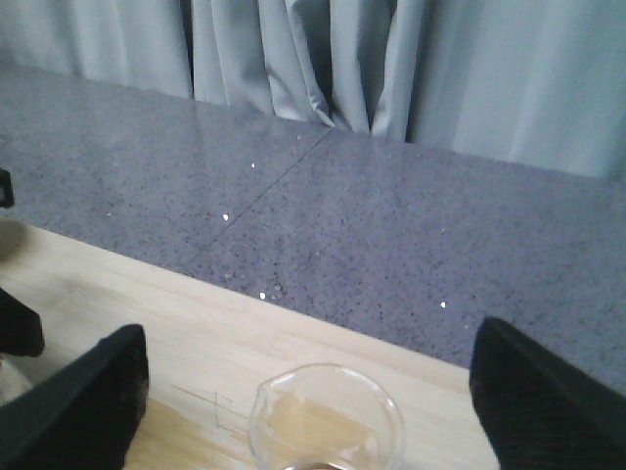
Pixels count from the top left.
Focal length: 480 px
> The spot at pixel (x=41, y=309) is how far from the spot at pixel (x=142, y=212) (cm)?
13.8 cm
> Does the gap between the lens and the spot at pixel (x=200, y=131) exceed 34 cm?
Yes
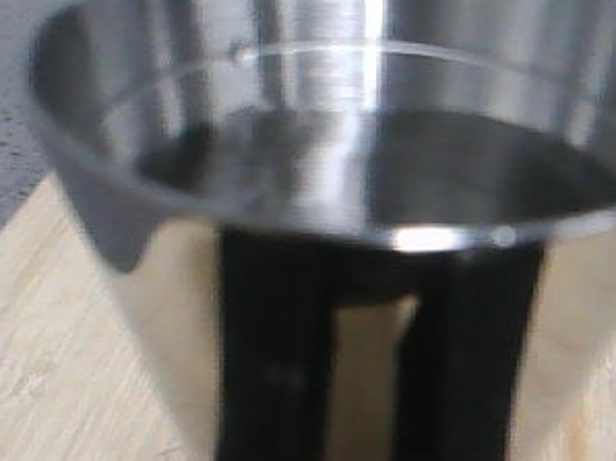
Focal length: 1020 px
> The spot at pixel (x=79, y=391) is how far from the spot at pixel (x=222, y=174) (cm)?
14.9 cm
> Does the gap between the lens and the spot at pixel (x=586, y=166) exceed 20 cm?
No
